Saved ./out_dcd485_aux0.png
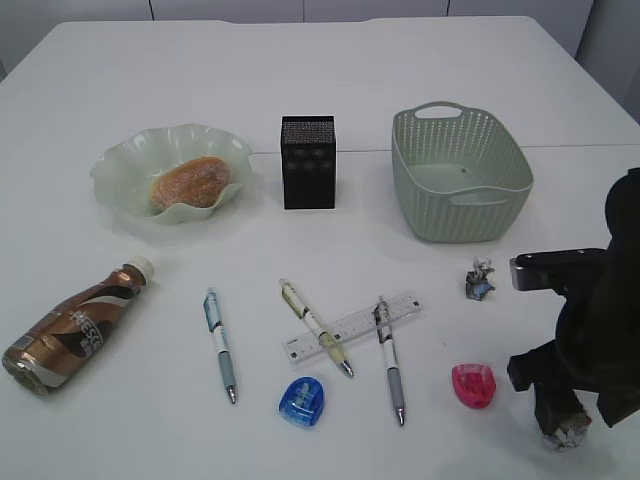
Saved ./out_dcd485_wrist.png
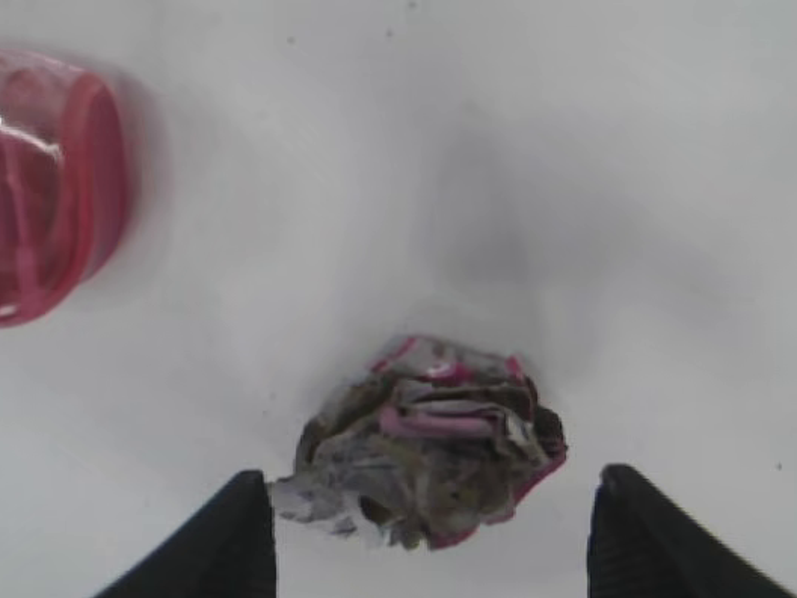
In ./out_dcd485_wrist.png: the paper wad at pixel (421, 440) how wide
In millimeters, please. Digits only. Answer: 48
